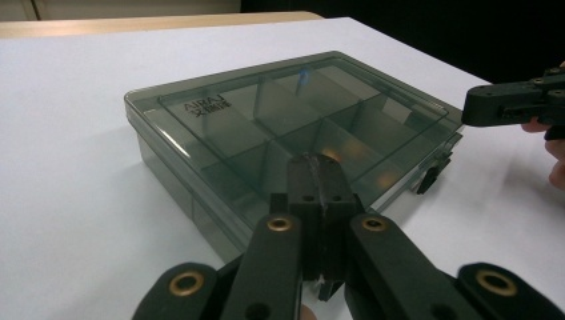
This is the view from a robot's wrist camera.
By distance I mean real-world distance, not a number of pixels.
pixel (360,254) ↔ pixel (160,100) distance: 144 mm
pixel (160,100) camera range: 165 mm
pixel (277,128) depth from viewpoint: 173 mm
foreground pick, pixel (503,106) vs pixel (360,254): Pixel (360,254)
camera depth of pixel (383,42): 492 mm
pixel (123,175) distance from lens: 175 mm
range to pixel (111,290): 127 mm
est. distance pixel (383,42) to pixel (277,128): 407 mm
